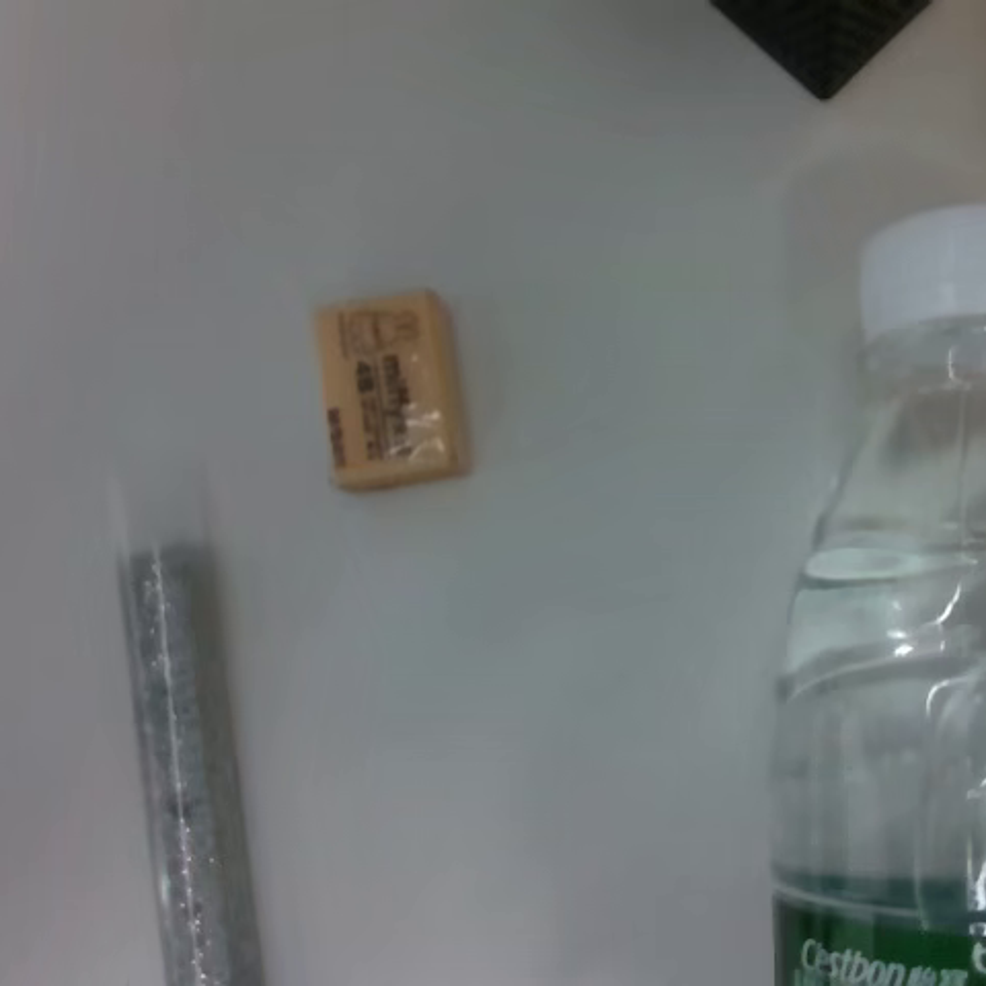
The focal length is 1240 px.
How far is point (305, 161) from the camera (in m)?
0.23
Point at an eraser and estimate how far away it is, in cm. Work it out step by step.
Location: (391, 389)
Edges: (379, 295), (404, 485)
Apparent size = √((404 − 379)² + (485 − 295)²) = 192 px
Actual size ≈ 3.3 cm
Depth = focal length × actual size / apparent size = 1240 × 3.3 / 192 = 21.3 cm
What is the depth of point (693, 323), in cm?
21.9
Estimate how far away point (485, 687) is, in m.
0.21
